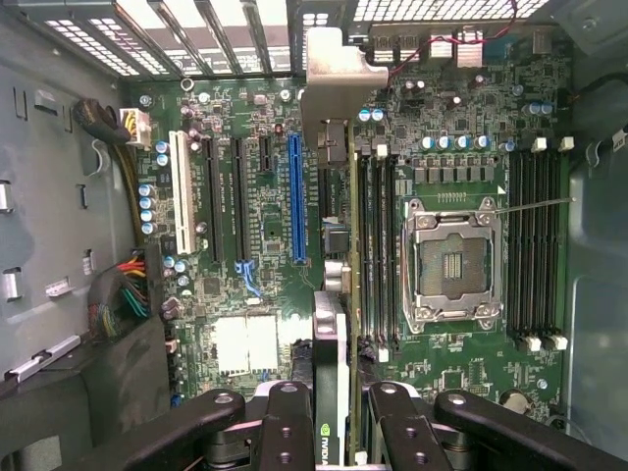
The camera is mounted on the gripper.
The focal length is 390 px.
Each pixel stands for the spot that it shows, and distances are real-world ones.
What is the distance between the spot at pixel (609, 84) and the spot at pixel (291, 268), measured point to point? Somewhere around 24.6 cm.
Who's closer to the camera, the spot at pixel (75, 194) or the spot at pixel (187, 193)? Looks like the spot at pixel (75, 194).
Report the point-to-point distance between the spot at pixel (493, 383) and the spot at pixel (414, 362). Around 6.7 cm.
